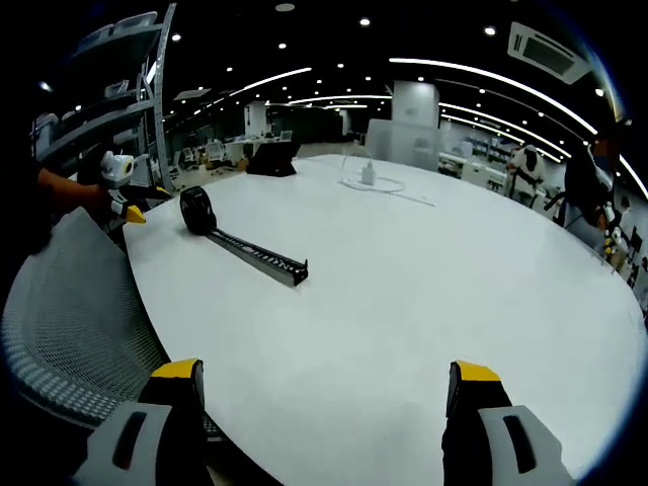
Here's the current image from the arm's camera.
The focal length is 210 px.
Camera-to-point 305,231 range? Reply in plain English.
The camera sees point 305,231 at a depth of 0.354 metres.
the depth at point 402,89? Reply in plain English.
In this image, the depth of point 402,89 is roughly 3.769 metres.
Point 337,187 vs point 328,385, which is nearer the lens? Reply in plain English.
Comparing point 337,187 and point 328,385, the smaller distance from the camera belongs to point 328,385.
Depth reading at point 292,110? Reply in plain English.
The distance between the lens and point 292,110 is 4.800 metres.
How far back from the lens is point 182,212? Reply in plain English.
Point 182,212 is at a depth of 0.349 metres.
